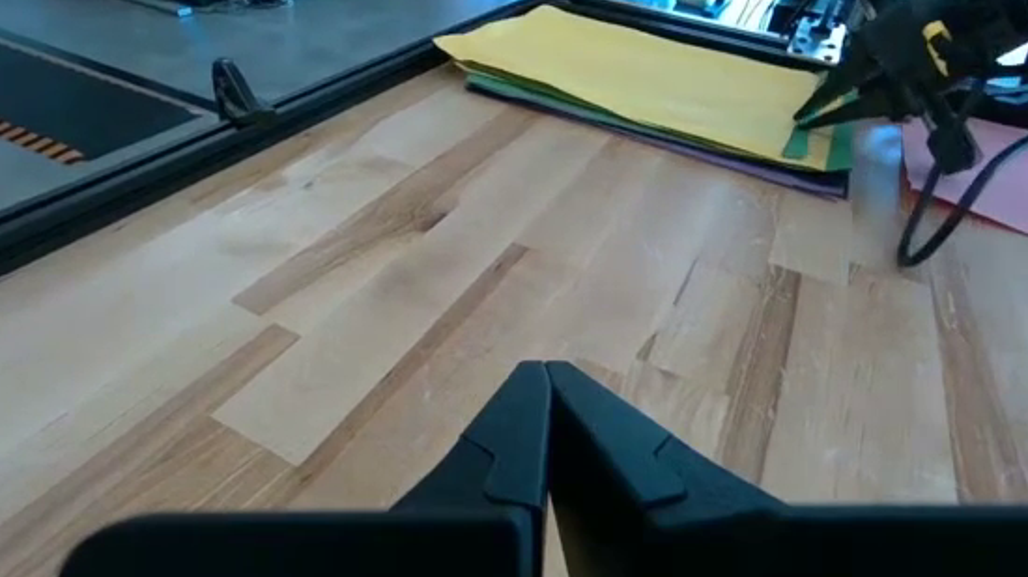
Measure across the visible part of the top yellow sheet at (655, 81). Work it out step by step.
Actual span: about 31.2 cm
Edges: (466, 33), (791, 116)
Apparent span = sqrt((791 - 466)^2 + (116 - 33)^2) = 335 px
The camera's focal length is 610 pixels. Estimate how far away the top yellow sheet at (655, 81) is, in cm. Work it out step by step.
Distance = focal length * actual span / apparent span = 610 * 31.2 / 335 = 56.8 cm
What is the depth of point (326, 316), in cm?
28.4
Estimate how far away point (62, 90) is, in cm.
249.1
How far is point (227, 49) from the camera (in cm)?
302.1
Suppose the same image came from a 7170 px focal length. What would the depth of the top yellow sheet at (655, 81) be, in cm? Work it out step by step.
Distance = focal length * actual span / apparent span = 7170 * 31.2 / 335 = 667.8 cm
